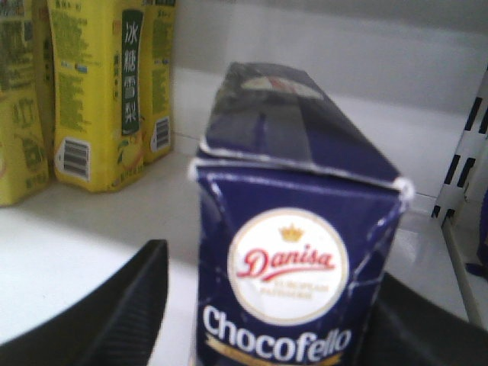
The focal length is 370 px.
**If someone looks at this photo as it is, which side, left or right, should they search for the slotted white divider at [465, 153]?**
right

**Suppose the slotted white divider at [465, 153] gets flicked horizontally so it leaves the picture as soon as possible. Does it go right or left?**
right

